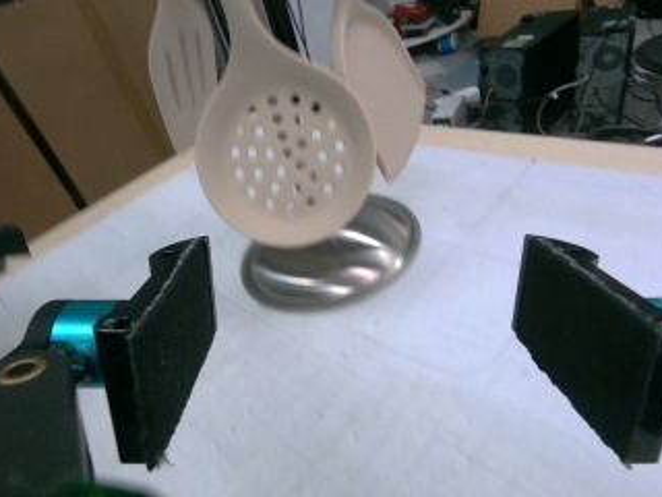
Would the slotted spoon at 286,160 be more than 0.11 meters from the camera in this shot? Yes.
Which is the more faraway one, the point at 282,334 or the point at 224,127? The point at 282,334.
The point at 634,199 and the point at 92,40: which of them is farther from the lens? The point at 92,40.
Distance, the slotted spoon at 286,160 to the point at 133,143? 1.909 meters.
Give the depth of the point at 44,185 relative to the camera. 1.752 meters.
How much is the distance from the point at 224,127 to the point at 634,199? 0.285 meters.
